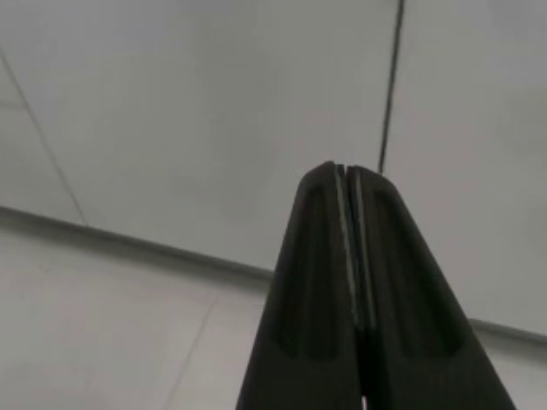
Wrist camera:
Depth reading at the white cabinet doors seen at x=186, y=45? Answer: 0.498 m.
Looking at this photo, what's the depth of the spot at pixel x=19, y=343? Answer: 0.791 m.
So how far away from us is the spot at pixel x=148, y=135 in this picture? Answer: 0.603 m.
I want to know how far the spot at pixel x=269, y=42 is from the camera. Answer: 0.468 m.
From the camera, how far is the spot at pixel x=6, y=398? Answer: 0.743 m.
So how far is the spot at pixel x=148, y=135 from the white cabinet doors seen at x=186, y=45? Answer: 0.136 m.
Depth of the spot at pixel x=269, y=35 from the viewer? Answer: 0.464 m.
Estimate the distance between the camera and the spot at pixel x=231, y=222. Answer: 0.677 m.
